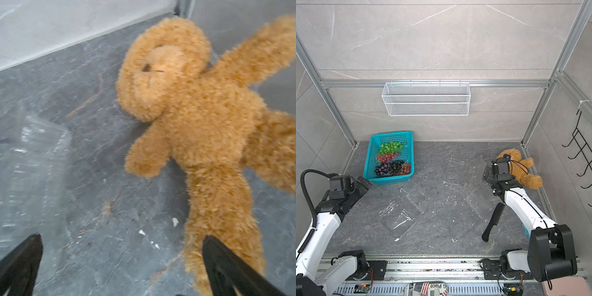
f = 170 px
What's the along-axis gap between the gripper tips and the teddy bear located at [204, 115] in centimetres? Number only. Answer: 12.2
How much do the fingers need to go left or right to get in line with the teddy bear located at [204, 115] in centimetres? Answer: right 8.9
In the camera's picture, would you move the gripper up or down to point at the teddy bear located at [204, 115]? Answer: up
